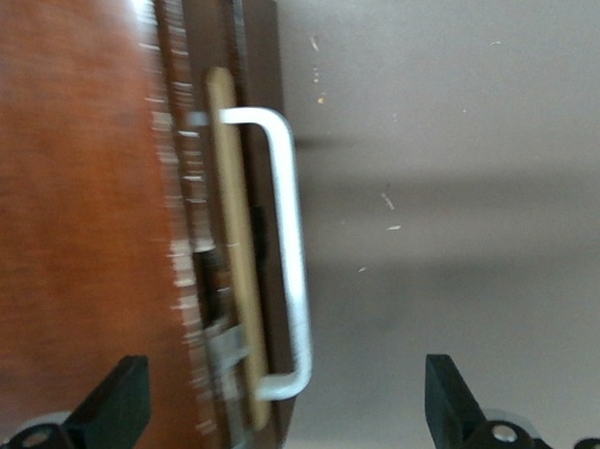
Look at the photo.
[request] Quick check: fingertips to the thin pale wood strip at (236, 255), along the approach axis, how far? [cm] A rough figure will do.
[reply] 7
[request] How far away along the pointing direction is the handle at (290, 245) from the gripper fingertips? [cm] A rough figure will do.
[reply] 8
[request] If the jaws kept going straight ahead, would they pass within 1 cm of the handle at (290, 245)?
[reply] No
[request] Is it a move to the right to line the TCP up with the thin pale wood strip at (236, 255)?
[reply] No
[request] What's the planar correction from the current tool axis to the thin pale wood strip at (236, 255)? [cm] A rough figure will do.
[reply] left: 3; up: 2
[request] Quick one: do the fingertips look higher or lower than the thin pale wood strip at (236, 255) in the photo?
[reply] Lower
